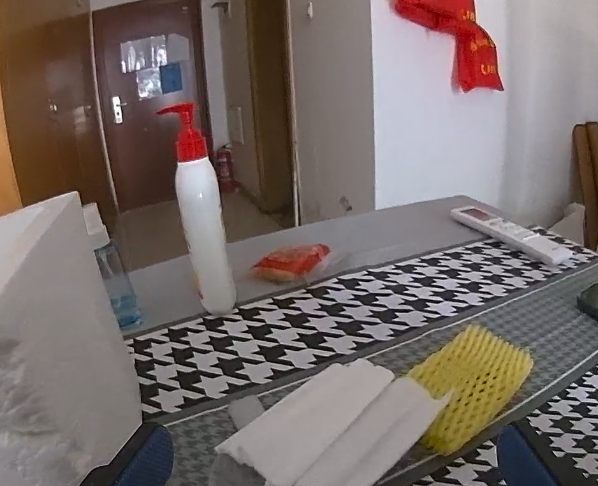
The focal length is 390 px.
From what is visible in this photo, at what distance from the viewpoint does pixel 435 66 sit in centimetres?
130.4

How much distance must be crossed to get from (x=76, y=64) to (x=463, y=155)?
2459mm

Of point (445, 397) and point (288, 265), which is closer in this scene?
point (445, 397)

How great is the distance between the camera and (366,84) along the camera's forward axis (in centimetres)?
129.6

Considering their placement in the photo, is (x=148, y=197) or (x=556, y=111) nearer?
(x=556, y=111)

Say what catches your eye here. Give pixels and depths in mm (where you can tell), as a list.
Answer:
- white pump bottle (204, 223): 323 mm
- orange snack packet (293, 261): 395 mm
- white foam sheet (338, 434): 172 mm
- yellow foam net (478, 382)
- table (382, 229): 513 mm

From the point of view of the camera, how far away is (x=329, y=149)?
5.579ft

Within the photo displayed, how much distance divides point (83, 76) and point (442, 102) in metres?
2.52

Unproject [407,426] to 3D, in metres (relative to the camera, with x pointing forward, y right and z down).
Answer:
(0.178, 0.055, 0.092)

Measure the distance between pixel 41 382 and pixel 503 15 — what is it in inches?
72.87

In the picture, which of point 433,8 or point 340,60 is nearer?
point 433,8

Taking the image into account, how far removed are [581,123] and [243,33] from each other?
2.26 metres

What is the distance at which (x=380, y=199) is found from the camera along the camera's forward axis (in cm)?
142.7

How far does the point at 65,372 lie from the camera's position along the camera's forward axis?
129mm

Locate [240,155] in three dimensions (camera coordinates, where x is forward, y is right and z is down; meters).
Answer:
(3.272, -0.498, -0.752)

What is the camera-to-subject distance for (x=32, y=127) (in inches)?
48.96

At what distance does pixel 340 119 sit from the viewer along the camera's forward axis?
154.4 cm

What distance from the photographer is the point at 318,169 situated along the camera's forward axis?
184.4 centimetres
